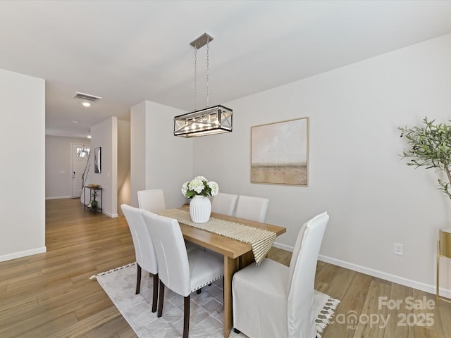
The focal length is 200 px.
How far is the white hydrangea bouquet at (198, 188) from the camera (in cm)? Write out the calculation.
Edge pixels: (181, 189), (218, 185)
Actual span ≈ 40.1 cm
Span in the image = √((218 − 181)² + (189 − 185)²) = 37 px
Distance = focal length × actual span / span in the image = 200 × 40.1 / 37 = 216.8 cm
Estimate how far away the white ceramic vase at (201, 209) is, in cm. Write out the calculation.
Edge pixels: (200, 195), (200, 223)
Actual span ≈ 30.0 cm
Span in the image = 223 − 195 = 28 px
Distance = focal length × actual span / span in the image = 200 × 30.0 / 28 = 214.3 cm
